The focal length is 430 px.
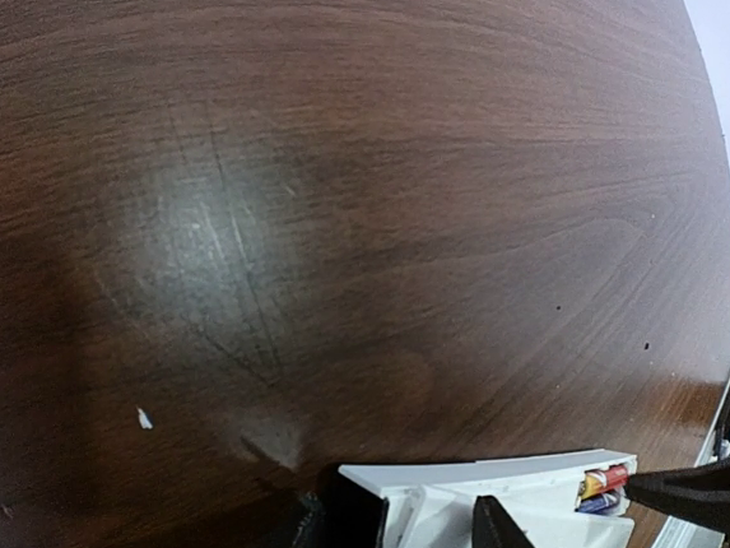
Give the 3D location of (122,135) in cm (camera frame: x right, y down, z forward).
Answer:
(-5.0, -2.9, 7.7)

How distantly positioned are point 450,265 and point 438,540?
0.249 feet

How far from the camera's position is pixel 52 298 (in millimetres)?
68

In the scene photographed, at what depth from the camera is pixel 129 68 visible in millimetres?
77

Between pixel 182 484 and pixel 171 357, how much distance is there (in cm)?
2.8

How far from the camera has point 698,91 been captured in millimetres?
376

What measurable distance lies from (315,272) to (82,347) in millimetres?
55

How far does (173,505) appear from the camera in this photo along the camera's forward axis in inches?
3.06

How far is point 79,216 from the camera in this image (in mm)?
72

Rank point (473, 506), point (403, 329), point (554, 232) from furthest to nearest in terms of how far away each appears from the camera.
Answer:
point (554, 232) > point (403, 329) > point (473, 506)

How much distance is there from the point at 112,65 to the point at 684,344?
0.374 meters

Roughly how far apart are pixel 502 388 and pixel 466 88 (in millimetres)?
102

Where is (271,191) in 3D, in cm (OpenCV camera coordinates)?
(-2.1, -1.9, 9.5)

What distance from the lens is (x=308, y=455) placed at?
3.80 inches

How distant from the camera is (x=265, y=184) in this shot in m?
0.094

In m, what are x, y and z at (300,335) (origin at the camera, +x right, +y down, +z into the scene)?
(-0.015, 0.014, 0.097)

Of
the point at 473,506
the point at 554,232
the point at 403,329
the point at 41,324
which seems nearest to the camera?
the point at 41,324

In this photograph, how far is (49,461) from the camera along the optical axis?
0.211 feet

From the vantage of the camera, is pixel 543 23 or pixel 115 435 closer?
pixel 115 435

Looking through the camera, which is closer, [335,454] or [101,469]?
[101,469]

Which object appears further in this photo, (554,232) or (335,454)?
(554,232)

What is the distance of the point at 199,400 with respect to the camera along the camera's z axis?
84 millimetres

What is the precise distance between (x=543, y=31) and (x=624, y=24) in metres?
0.145
